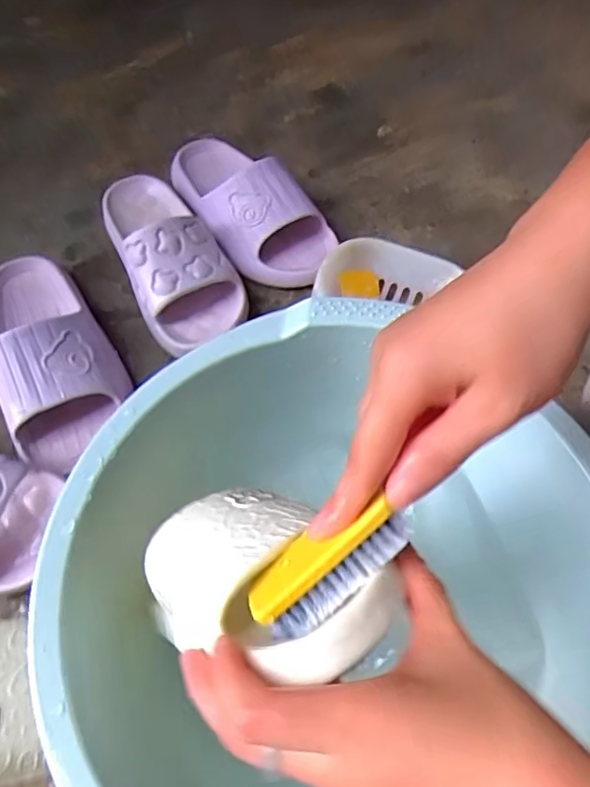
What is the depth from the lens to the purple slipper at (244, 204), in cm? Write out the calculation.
Edges: (199, 139), (312, 284)
Real size across the line of sight ≈ 20.7 cm
Apparent size = sqrt((312 - 199)^2 + (284 - 139)^2) = 184 px
Focal length ≈ 570 px
Distance = focal length * real size / apparent size = 570 * 20.7 / 184 = 64.1 cm
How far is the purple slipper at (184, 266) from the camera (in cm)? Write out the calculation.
Edges: (124, 177), (213, 338)
Real size across the line of sight ≈ 19.3 cm
Apparent size = sqrt((213 - 124)^2 + (338 - 177)^2) = 184 px
Distance = focal length * real size / apparent size = 570 * 19.3 / 184 = 59.8 cm
